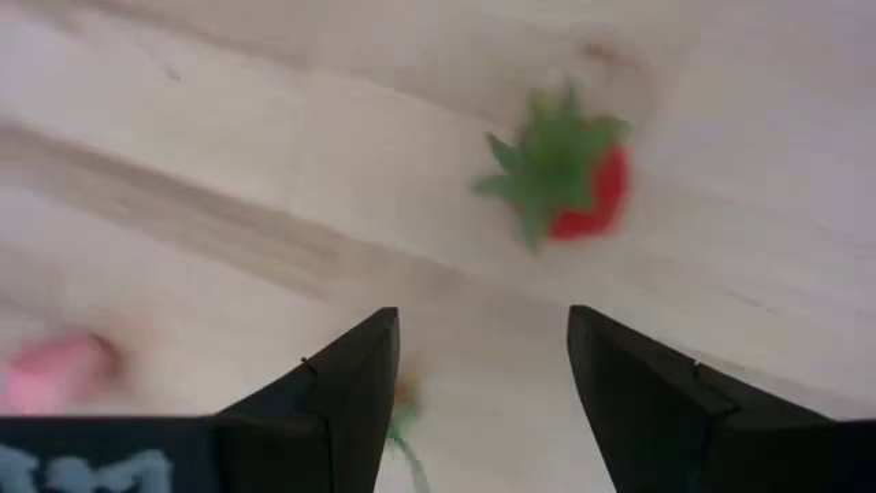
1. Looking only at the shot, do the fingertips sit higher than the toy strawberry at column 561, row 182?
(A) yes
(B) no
B
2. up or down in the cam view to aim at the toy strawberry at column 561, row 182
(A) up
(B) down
A
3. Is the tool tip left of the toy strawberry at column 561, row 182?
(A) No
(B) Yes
B
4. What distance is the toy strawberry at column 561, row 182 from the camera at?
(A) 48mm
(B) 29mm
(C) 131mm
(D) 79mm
C
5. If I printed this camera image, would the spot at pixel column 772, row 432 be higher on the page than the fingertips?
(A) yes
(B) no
B
